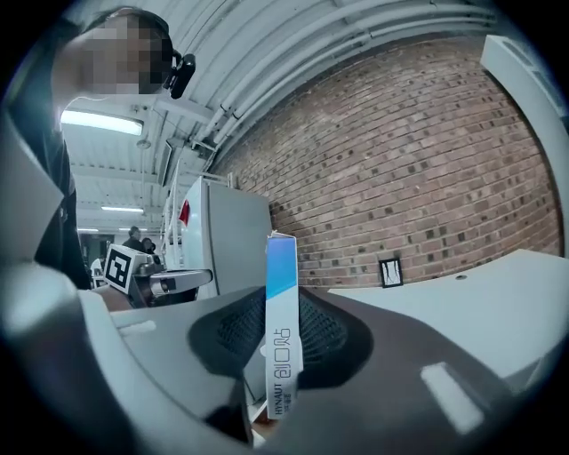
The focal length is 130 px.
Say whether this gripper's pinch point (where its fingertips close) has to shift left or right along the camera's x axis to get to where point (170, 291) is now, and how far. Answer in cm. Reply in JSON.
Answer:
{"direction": "left", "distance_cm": 19.2}

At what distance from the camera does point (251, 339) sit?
0.076 metres

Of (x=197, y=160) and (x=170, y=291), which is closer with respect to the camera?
(x=170, y=291)

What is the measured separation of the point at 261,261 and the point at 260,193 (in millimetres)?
676

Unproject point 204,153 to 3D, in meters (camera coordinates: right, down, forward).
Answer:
(-1.250, -1.078, 1.776)

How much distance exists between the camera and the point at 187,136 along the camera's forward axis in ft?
5.266

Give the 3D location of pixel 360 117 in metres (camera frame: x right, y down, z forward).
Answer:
(0.504, -0.702, 0.694)

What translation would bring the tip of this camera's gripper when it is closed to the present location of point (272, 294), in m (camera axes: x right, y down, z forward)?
(-0.003, 0.001, -0.013)

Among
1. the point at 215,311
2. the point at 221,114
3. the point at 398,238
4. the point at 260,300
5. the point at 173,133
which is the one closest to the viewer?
the point at 215,311

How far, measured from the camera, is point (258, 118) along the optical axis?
1.365 meters

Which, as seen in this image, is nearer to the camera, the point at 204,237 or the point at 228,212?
the point at 204,237

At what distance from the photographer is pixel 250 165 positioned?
4.559ft

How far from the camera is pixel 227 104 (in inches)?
40.92

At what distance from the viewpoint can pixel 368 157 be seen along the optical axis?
685 millimetres

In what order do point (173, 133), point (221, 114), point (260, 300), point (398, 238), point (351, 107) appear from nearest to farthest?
point (260, 300), point (398, 238), point (351, 107), point (221, 114), point (173, 133)

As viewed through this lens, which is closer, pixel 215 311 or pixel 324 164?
pixel 215 311

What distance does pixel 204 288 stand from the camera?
1.972ft

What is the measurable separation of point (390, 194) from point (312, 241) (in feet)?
1.856

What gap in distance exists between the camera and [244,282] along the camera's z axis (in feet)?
2.461

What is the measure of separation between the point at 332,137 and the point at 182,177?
1.400 meters

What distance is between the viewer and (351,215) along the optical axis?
0.755 metres

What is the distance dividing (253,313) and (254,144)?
162.3 centimetres

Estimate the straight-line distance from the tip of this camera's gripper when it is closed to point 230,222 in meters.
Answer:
0.744

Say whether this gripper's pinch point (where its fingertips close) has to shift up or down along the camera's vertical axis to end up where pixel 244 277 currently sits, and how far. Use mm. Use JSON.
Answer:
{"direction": "down", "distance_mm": 279}

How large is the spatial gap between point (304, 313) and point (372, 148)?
0.926 meters

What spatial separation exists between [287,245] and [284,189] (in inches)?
40.32

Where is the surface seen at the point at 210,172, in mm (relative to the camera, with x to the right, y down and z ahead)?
(-1336, -885, 2136)
